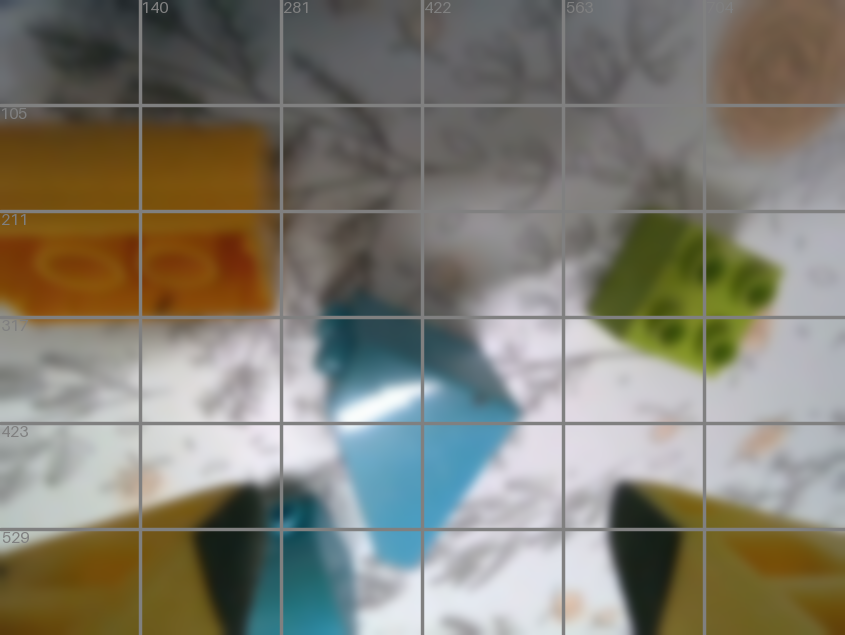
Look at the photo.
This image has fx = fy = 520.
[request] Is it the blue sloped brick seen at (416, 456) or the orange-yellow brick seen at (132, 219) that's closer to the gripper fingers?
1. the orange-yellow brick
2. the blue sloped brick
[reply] 2.
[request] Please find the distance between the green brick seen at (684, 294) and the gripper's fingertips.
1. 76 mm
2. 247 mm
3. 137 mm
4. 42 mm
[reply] 1.
